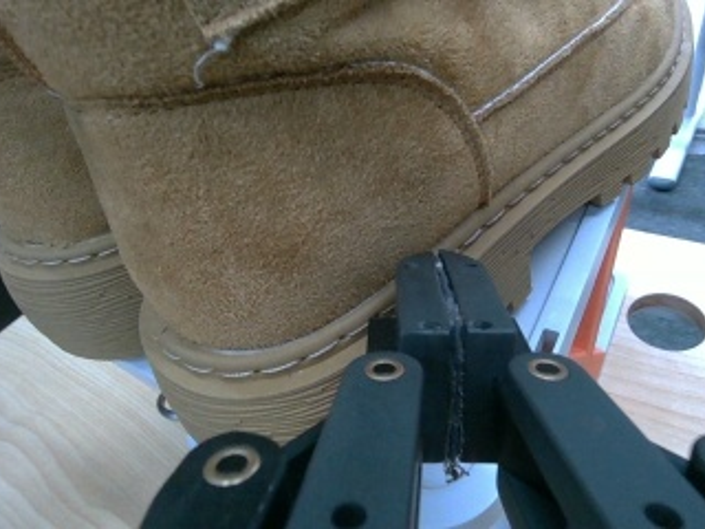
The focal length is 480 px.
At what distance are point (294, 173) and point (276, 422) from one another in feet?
0.151

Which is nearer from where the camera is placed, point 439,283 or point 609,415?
point 609,415

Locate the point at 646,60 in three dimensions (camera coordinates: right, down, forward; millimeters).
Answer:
(99, -69, 152)

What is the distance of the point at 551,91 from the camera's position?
12.0 centimetres

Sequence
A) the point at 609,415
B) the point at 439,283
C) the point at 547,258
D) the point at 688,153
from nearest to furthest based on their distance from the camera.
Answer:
the point at 609,415, the point at 439,283, the point at 547,258, the point at 688,153

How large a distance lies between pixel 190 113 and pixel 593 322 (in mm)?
194

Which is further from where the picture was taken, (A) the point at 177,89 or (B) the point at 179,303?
(B) the point at 179,303

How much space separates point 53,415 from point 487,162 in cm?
43.2

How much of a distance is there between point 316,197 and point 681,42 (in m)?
0.168

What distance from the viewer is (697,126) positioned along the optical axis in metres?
1.341

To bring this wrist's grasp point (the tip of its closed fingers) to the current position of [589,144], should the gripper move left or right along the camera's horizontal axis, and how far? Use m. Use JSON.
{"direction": "right", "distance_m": 0.054}

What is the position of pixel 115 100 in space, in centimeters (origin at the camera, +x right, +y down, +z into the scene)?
(-3.7, -2.6, 7.9)

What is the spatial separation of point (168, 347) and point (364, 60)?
77 mm

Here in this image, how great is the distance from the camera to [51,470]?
1.219 feet

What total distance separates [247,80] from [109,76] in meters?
0.020

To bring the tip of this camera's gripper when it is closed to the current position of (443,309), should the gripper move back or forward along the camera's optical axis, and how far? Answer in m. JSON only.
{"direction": "back", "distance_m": 0.032}

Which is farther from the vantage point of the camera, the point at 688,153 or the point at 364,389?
the point at 688,153

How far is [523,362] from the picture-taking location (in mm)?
71

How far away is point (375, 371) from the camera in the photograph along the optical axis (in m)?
0.070

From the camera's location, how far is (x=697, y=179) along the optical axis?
4.000ft

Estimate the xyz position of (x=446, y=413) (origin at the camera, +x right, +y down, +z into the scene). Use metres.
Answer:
(0.015, 0.024, 0.077)

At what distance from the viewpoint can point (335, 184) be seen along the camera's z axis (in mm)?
92

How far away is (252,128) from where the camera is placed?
8.3cm

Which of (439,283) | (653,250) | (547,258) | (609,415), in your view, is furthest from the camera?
(653,250)

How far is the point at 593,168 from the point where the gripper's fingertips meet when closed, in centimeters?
7.6

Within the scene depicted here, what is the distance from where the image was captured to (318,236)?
9.5 cm

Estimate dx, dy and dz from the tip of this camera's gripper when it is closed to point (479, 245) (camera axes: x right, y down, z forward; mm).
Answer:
(13, -11, 7)
